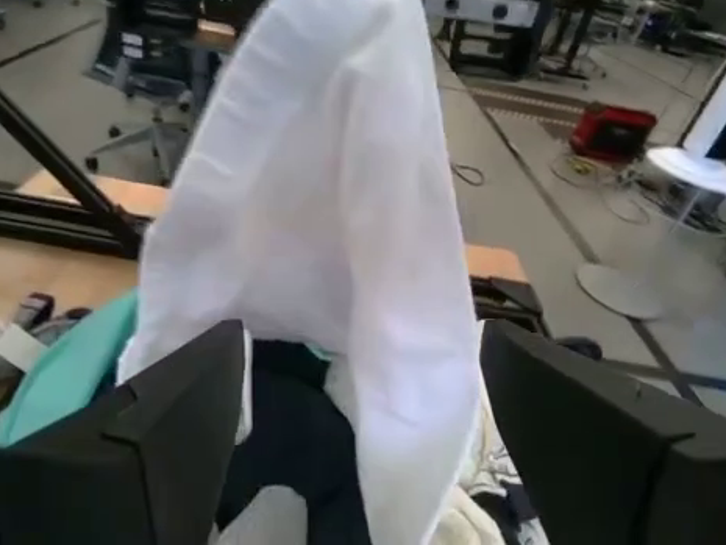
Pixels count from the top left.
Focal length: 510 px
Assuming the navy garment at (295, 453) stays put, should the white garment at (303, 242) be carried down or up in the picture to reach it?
Down
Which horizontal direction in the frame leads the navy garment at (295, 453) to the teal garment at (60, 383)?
Left
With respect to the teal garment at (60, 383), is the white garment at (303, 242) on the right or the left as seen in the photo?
Right
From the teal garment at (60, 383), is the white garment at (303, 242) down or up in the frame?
Up
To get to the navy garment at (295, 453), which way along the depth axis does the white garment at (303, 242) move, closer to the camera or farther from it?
Farther
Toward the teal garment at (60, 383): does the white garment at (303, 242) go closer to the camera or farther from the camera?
Farther
